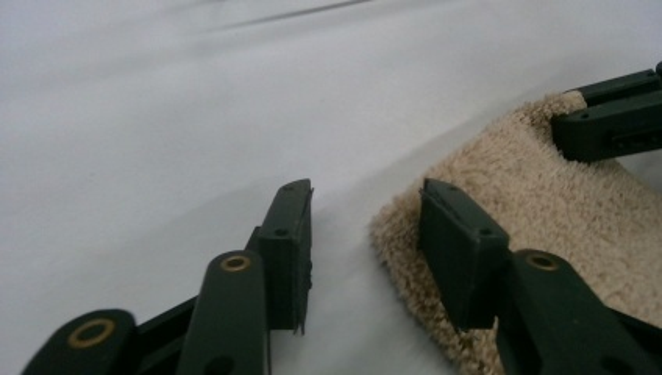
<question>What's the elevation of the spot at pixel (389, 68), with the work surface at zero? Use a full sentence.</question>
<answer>Relative to the work surface, the height of the spot at pixel (389, 68) is 0.0 centimeters.</answer>
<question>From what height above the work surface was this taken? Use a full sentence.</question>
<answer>The camera is 11.2 centimeters above the work surface.</answer>
